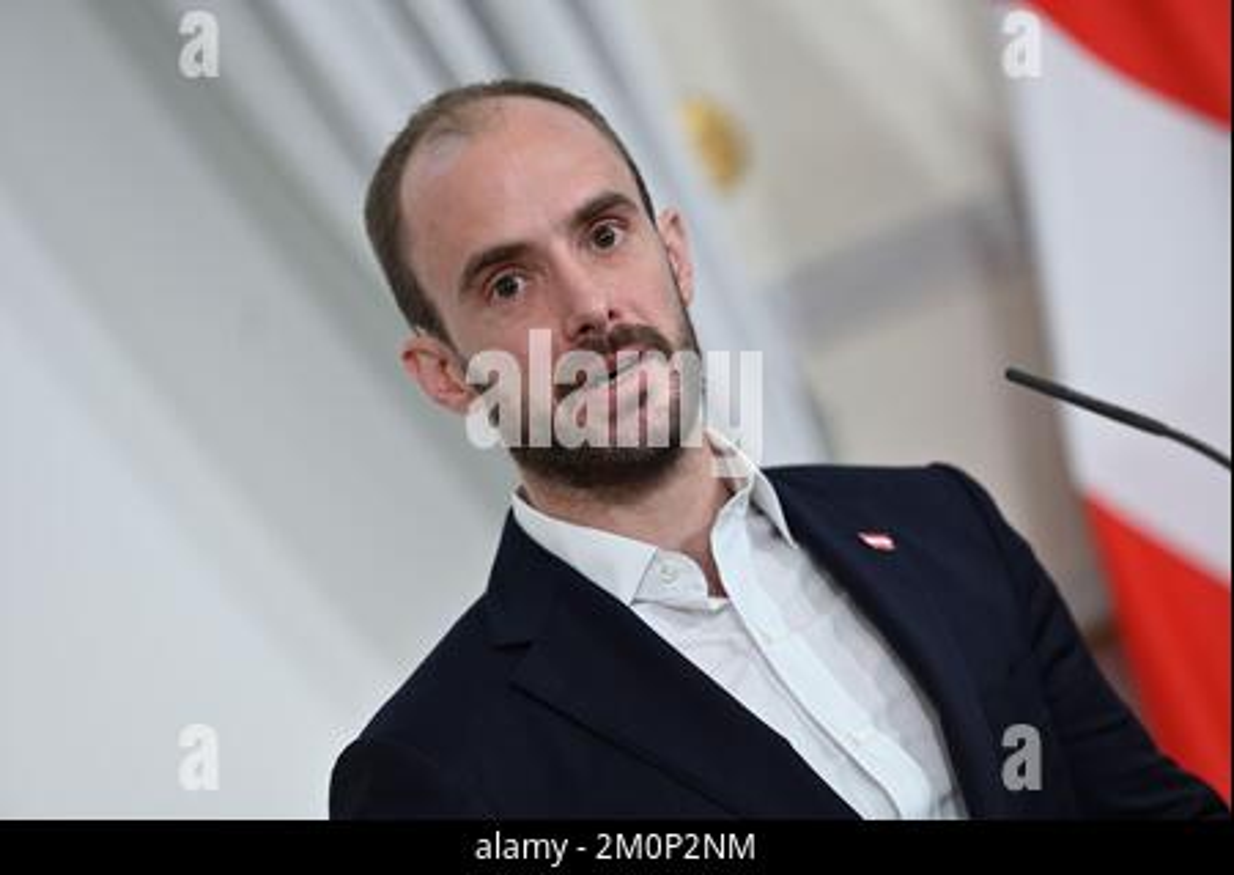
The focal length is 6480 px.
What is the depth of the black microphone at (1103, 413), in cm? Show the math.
Edge pixels: (1004, 369), (1230, 462)
True size across the view ≈ 13.0 cm
Size in the image = √((1230 - 1004)² + (462 - 369)²) = 244 px
Depth = focal length × true size / size in the image = 6480 × 13.0 / 244 = 345.2 cm
